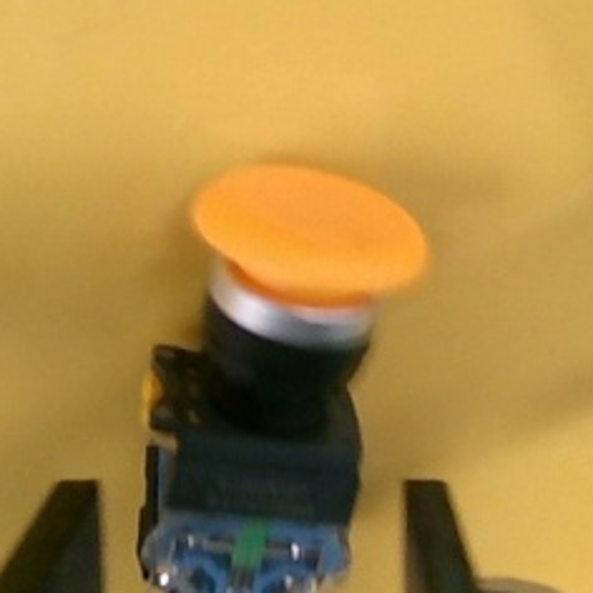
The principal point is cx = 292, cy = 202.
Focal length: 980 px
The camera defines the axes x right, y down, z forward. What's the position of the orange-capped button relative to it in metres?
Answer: (0.003, 0.005, 0.152)
